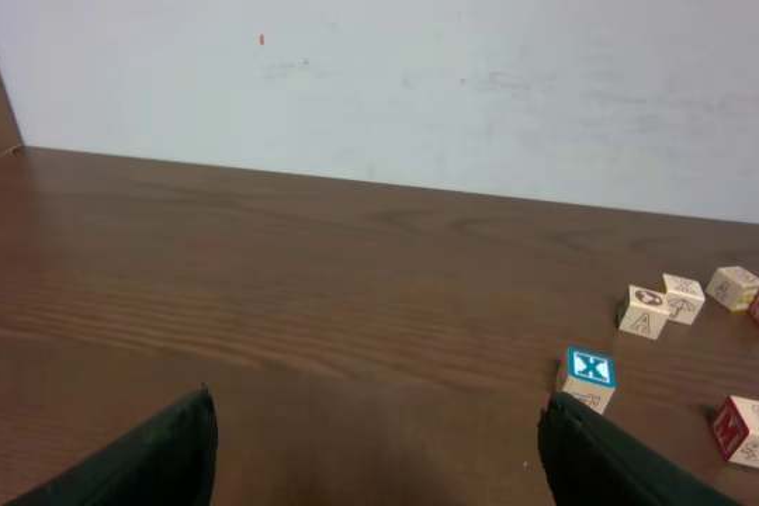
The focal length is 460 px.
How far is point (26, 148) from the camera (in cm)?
63.4
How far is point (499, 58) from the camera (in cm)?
51.9
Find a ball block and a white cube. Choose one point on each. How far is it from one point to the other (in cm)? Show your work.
Ball block: pixel (588, 380), depth ~ 29.2 cm
White cube: pixel (683, 290), depth ~ 39.0 cm
Offset in the image plane ~ 13.7 cm
Depth offset = 39.0 - 29.2 = 9.8 cm
Total distance = sqrt(offset in the image plane**2 + depth offset**2) = sqrt(13.7**2 + 9.8**2) = 16.8 cm
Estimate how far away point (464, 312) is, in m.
0.392
